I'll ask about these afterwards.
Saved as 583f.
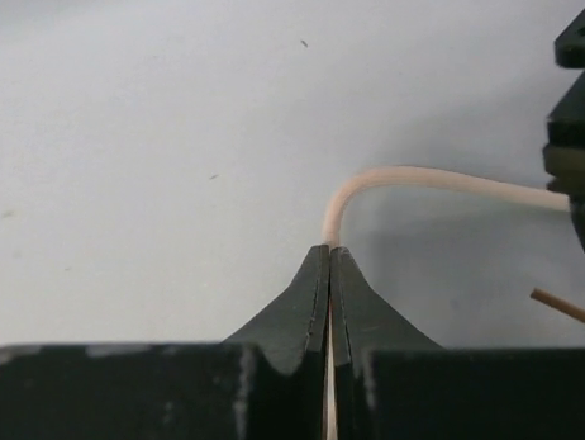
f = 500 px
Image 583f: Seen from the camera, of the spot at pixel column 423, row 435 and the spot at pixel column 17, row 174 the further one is the spot at pixel column 17, row 174.
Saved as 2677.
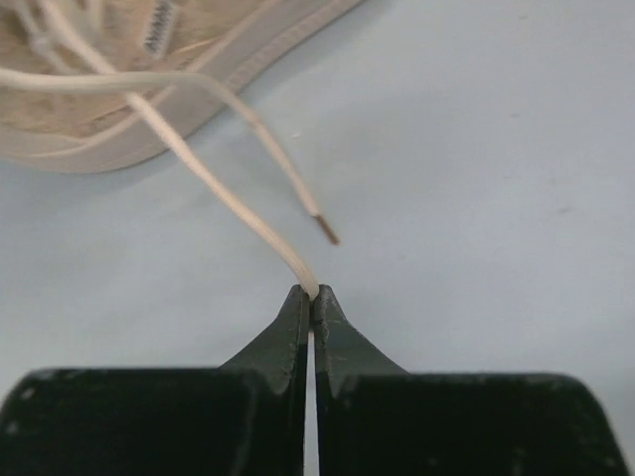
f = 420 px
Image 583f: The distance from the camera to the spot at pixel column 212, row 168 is 18 cm.
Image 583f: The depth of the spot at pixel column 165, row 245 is 18 cm.
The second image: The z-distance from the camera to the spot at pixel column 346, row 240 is 22 cm.
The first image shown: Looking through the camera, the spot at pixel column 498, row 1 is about 16 cm away.
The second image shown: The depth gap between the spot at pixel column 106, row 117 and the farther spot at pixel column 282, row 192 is 4 cm.
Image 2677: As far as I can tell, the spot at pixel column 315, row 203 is 22 cm from the camera.
